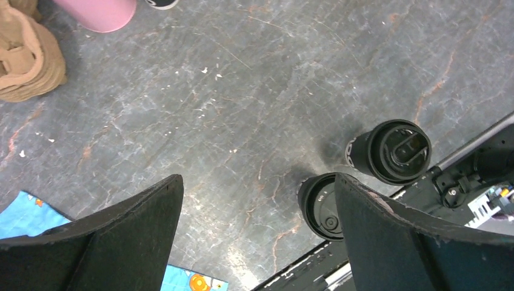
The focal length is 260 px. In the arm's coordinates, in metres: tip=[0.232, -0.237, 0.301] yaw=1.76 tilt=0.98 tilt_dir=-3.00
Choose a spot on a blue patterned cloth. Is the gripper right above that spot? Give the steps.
Blue patterned cloth: at (29, 216)
Where the gripper would land: (247, 173)
Gap right in the image ~ -0.338 m
Gap up in the image ~ -0.063 m
Image right, in the arm's axes = (cos(yaw), sin(yaw)) = (cos(1.76), sin(1.76)) = (-0.188, 0.982)
Image up, in the arm's axes = (-sin(yaw), cos(yaw)) = (-0.982, -0.188)
Move = gap right * image right + gap up * image up = -0.338 * (-0.188, 0.982) + (-0.063) * (-0.982, -0.188) = (0.125, -0.320) m
Target = tip + move = (0.232, -0.237) + (0.125, -0.320) = (0.357, -0.557) m
Length of the move = sqrt(0.125**2 + (-0.320)**2) = 0.344 m
Lined up (within 0.02 m)? 0.344 >= 0.02, so no
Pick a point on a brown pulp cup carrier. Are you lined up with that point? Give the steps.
Brown pulp cup carrier: at (33, 65)
Where the gripper would land: (247, 173)
Gap right in the image ~ -0.309 m
Gap up in the image ~ 0.159 m
Image right, in the arm's axes = (cos(yaw), sin(yaw)) = (cos(1.76), sin(1.76)) = (-0.188, 0.982)
Image up, in the arm's axes = (-sin(yaw), cos(yaw)) = (-0.982, -0.188)
Move = gap right * image right + gap up * image up = -0.309 * (-0.188, 0.982) + 0.159 * (-0.982, -0.188) = (-0.098, -0.333) m
Target = tip + move = (0.232, -0.237) + (-0.098, -0.333) = (0.134, -0.570) m
Length of the move = sqrt((-0.098)**2 + (-0.333)**2) = 0.347 m
Lined up (within 0.02 m)? 0.347 >= 0.02, so no
